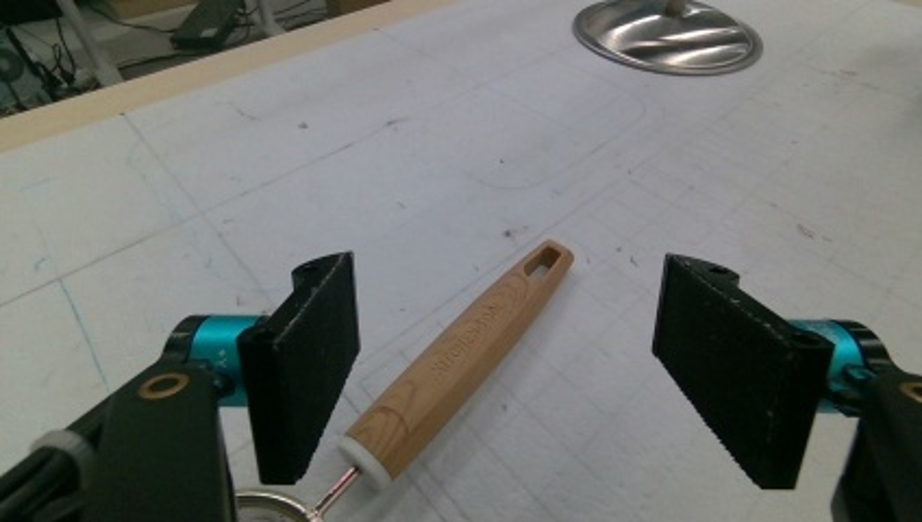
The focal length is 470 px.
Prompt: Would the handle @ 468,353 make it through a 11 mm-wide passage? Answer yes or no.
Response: no

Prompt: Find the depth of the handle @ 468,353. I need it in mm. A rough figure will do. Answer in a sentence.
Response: That's 164 mm.

